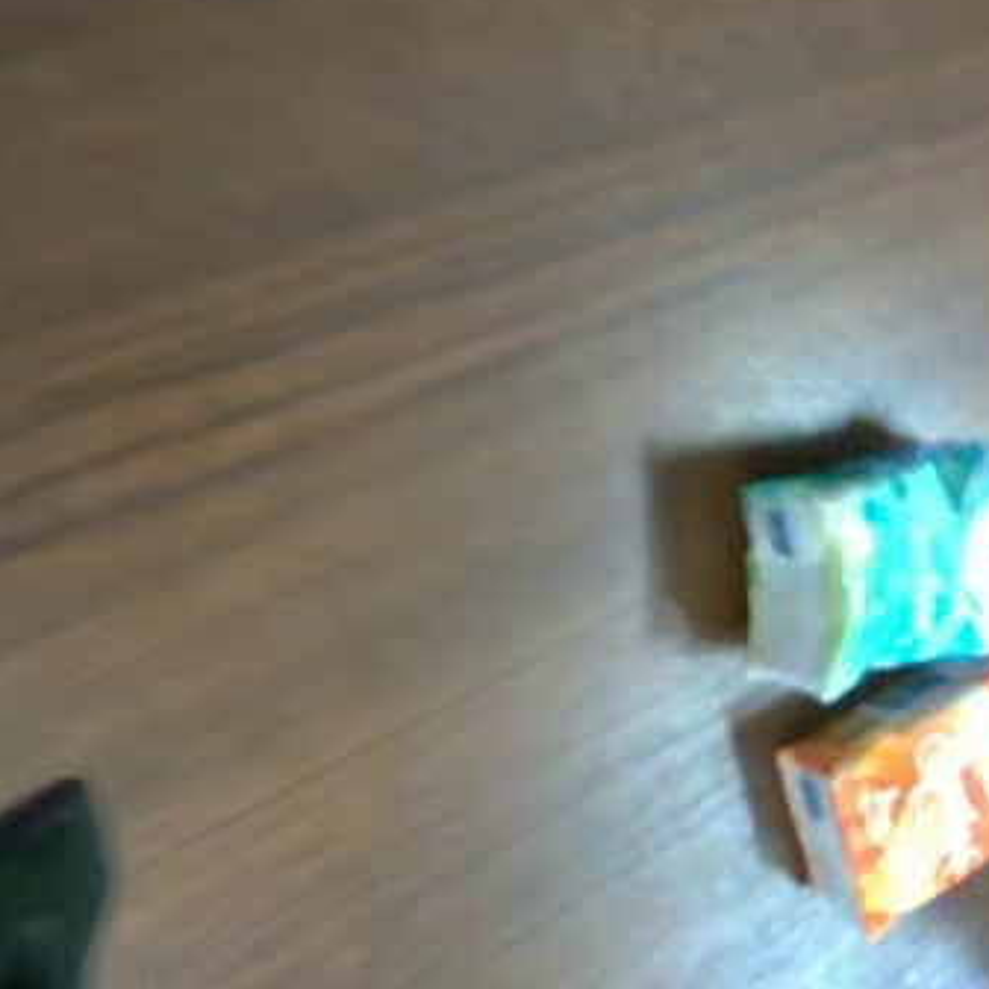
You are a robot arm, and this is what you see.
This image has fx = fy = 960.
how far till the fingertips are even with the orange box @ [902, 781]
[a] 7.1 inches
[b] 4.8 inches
[b]
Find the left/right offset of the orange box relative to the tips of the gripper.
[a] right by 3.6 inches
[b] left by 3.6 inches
[a]
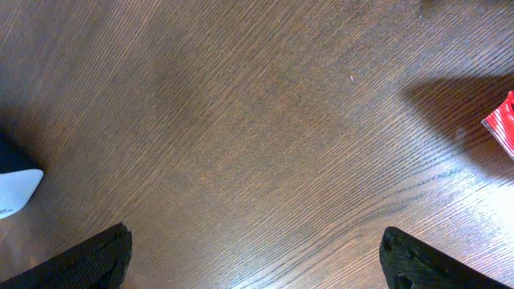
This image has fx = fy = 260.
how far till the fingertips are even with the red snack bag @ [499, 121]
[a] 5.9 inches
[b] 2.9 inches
[b]
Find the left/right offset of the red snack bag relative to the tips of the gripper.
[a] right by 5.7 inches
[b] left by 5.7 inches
[a]
